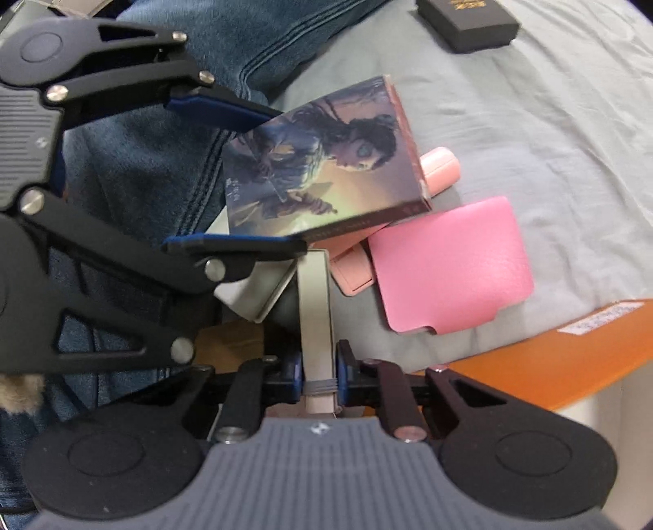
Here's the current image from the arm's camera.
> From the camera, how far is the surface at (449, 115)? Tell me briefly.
8 in or so.
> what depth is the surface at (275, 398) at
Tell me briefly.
Approximately 3 in.
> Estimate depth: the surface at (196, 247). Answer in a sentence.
I'd estimate 6 in.
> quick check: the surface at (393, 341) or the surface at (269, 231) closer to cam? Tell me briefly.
Closer: the surface at (269, 231)
